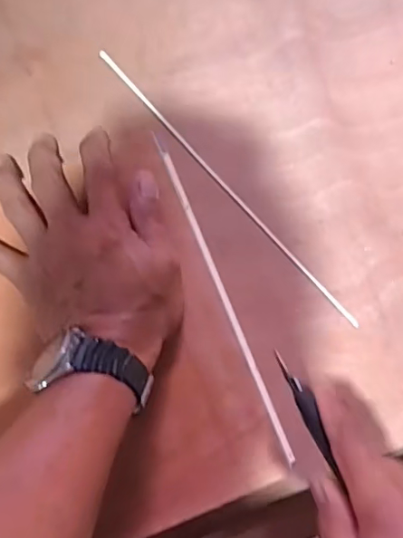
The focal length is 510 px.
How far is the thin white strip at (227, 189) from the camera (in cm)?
39.2
